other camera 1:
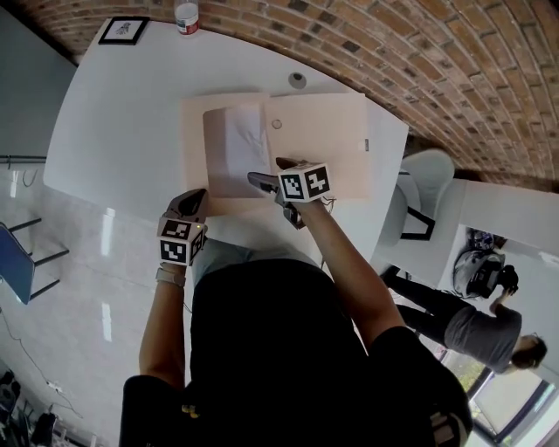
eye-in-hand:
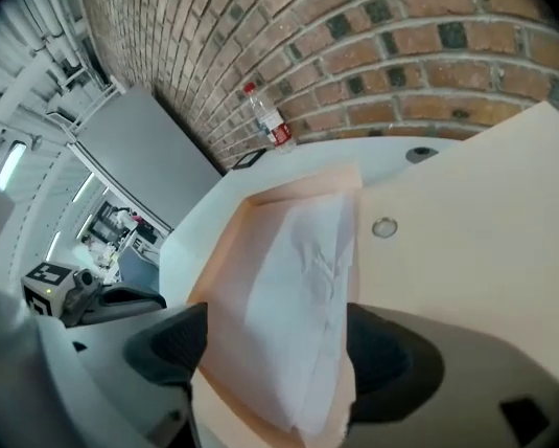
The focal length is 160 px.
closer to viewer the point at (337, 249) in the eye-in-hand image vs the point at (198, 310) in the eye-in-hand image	The point at (198, 310) in the eye-in-hand image
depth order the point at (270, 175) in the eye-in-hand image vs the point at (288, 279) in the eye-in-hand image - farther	The point at (270, 175) in the eye-in-hand image
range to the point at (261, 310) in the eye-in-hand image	18.1 cm
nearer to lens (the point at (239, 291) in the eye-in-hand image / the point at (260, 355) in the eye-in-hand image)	The point at (260, 355) in the eye-in-hand image
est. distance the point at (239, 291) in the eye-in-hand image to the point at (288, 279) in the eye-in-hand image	8.0 cm
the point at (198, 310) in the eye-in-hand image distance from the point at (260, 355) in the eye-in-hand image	12.8 cm
